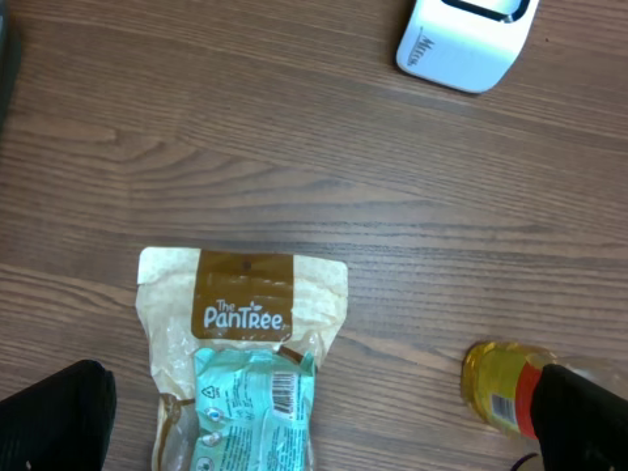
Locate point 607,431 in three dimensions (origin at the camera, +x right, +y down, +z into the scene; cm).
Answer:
(4.9, 3.3, 7.0)

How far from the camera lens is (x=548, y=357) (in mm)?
281

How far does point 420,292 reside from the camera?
34.8cm

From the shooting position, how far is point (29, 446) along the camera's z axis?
0.232 ft

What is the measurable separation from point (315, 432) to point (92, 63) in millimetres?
351

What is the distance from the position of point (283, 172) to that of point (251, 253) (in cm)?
7.2

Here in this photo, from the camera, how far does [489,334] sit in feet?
1.141

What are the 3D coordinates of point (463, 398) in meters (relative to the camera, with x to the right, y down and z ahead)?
(0.119, 0.130, 0.337)

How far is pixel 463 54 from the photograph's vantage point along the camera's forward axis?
0.334m

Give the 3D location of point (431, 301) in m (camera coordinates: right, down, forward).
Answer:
(0.096, 0.054, 0.348)

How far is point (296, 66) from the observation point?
0.369m

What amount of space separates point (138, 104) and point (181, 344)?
20.1 cm

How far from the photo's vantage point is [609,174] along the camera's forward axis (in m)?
0.379

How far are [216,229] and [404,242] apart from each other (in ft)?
0.506

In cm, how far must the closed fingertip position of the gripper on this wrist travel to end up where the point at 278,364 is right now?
19.0

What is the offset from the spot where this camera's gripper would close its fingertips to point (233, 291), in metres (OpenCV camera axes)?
(-0.056, 0.005, 0.206)

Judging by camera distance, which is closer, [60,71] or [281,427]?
[281,427]

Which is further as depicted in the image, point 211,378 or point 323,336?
point 323,336

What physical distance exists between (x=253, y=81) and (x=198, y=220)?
128 millimetres

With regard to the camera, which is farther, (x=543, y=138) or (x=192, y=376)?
(x=543, y=138)

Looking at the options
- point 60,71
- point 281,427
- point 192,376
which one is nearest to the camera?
point 281,427

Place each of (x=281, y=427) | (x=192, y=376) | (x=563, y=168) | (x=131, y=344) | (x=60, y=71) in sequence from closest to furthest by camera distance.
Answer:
(x=281, y=427), (x=192, y=376), (x=131, y=344), (x=60, y=71), (x=563, y=168)

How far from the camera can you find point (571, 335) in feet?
1.159

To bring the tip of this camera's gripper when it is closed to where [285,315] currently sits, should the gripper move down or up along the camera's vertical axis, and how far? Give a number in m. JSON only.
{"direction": "down", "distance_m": 0.022}

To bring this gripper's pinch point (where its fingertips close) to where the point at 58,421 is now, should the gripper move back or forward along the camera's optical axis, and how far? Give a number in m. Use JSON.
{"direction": "back", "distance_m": 0.018}

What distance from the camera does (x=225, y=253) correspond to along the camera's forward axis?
0.328 m

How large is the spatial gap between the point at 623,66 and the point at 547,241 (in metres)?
0.193
